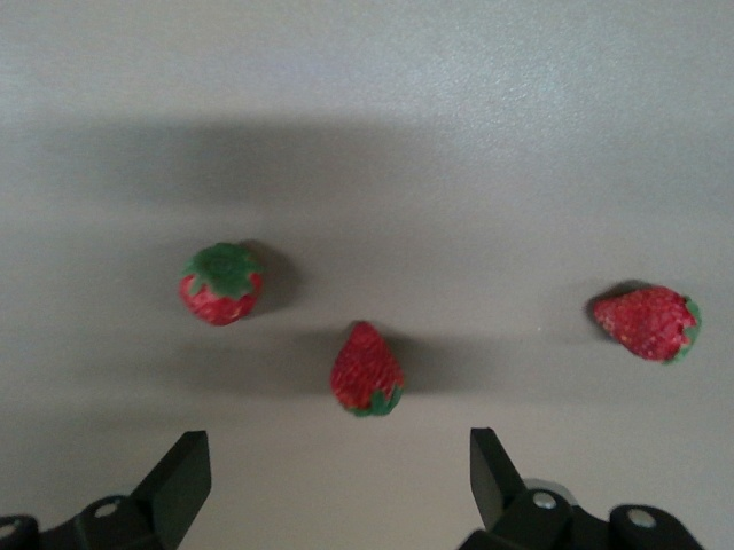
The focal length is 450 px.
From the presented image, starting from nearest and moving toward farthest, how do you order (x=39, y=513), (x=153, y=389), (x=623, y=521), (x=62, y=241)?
(x=623, y=521) → (x=62, y=241) → (x=153, y=389) → (x=39, y=513)

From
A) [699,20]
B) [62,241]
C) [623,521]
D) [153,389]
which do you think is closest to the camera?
[623,521]

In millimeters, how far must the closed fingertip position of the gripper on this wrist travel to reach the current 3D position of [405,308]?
60

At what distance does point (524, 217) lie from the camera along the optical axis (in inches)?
7.02

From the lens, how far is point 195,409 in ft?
0.694

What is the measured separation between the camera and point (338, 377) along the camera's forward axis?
7.24 inches

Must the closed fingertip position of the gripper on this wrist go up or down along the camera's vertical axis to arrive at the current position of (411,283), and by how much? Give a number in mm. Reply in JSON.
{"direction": "up", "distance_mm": 57}

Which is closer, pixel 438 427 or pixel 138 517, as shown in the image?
pixel 138 517

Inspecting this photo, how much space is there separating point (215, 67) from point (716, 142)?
0.625 feet

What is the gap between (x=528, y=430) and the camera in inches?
8.36

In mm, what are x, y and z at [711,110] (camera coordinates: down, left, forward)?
(-62, -127, 164)

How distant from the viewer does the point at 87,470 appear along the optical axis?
22.4 cm

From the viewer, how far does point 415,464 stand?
220 mm

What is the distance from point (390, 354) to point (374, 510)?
96 millimetres

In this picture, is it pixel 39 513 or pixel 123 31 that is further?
pixel 39 513

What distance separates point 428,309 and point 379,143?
7.3cm

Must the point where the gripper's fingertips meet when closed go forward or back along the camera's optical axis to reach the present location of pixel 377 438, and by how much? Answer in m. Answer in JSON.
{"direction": "forward", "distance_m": 0.052}

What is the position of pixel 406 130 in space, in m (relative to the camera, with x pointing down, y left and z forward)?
(-0.056, -0.014, 0.168)

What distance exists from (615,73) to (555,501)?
0.146 meters

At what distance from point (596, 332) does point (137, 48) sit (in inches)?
8.54

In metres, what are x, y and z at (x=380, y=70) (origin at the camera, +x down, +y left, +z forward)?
(-0.075, -0.004, 0.161)

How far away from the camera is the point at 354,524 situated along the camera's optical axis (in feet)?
0.765

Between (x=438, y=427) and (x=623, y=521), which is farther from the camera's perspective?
(x=438, y=427)

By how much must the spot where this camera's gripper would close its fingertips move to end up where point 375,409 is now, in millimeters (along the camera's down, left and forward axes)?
(-6, -13, 14)

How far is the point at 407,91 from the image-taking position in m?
0.163

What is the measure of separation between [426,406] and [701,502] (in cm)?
15.4

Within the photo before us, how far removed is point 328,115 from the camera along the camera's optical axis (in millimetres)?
167
